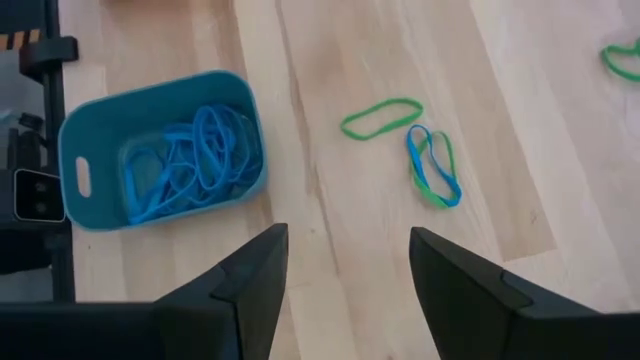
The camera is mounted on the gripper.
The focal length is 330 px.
I'd like the distance from the camera to the spot at pixel (x=175, y=29). Tell me briefly.

0.330 metres.

Q: distance between the spot at pixel (x=175, y=29) and the spot at pixel (x=104, y=53)? Tell me briefly.

~0.076 metres

Depth to the spot at pixel (x=174, y=123), please. Tell me briefly.

Maybe 0.296 metres.

